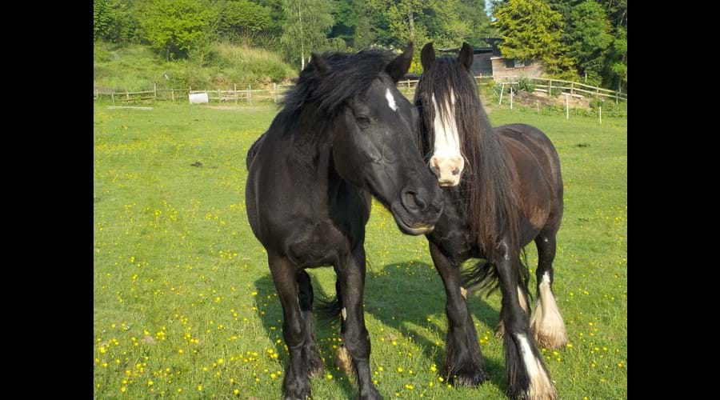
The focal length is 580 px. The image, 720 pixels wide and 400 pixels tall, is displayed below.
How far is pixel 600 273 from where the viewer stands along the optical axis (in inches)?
323

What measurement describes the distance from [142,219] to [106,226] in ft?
2.72

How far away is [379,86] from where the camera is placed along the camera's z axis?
11.2 feet

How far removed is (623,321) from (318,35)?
43606 millimetres

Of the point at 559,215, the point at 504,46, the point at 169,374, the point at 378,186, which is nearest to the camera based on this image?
the point at 378,186

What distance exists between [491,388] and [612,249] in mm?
5796

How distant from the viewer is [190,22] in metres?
64.4

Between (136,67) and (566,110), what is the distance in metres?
40.8

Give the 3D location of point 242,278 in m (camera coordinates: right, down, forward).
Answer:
(-1.65, 1.10, 8.13)

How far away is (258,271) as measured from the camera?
8.53 metres

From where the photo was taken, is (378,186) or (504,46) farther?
(504,46)

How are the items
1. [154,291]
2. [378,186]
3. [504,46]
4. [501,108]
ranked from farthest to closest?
[504,46] > [501,108] > [154,291] > [378,186]

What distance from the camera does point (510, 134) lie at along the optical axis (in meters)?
6.09

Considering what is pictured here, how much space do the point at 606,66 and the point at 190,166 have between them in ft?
121

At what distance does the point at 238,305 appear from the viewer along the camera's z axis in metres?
6.92

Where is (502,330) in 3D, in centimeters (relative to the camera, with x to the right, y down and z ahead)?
(142, 130, 581)

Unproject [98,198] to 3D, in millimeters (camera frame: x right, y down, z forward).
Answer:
(-6309, -48, 14031)

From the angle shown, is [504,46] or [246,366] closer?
[246,366]

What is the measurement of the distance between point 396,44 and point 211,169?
52.1 meters

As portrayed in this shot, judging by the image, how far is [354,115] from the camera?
3408mm

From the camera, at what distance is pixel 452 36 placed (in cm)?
7331

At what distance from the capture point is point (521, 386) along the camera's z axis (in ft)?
14.5

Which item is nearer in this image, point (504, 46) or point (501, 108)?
point (501, 108)
